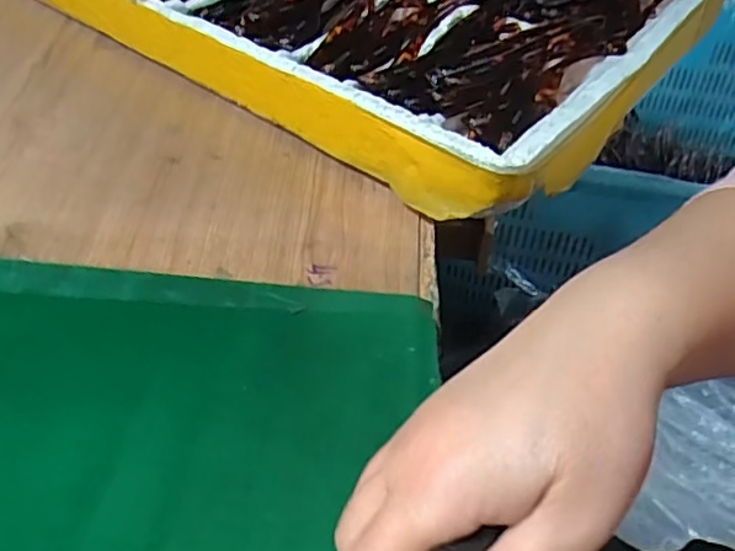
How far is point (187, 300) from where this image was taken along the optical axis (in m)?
0.41

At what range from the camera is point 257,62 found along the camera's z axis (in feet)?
1.57

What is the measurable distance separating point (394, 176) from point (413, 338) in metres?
0.12

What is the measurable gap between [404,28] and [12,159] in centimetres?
32.3

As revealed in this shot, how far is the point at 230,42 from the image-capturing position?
19.67 inches

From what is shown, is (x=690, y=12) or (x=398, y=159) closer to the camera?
(x=398, y=159)

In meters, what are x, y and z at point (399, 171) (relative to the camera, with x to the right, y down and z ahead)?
(0.020, -0.068, 0.449)

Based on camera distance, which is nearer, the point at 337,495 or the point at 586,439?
the point at 586,439

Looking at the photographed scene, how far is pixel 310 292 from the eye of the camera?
414 mm

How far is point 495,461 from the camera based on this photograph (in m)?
0.21

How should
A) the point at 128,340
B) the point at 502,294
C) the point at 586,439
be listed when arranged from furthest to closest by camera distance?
the point at 502,294 > the point at 128,340 > the point at 586,439

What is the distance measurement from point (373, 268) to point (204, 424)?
140 millimetres

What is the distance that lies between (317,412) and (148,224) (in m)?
0.19

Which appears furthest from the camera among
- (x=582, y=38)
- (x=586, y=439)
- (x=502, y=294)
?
(x=502, y=294)

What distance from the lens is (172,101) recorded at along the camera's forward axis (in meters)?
0.56

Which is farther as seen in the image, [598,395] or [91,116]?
[91,116]

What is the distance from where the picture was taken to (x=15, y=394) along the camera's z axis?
364mm

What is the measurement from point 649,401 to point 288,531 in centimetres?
17.2

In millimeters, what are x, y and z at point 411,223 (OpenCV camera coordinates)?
(29, -35, 457)

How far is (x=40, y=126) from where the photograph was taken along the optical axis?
0.53 metres

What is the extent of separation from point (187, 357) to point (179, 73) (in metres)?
0.30

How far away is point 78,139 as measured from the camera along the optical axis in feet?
1.70

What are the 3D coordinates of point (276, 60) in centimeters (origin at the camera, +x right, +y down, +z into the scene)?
(-6.5, -15.3, 47.9)
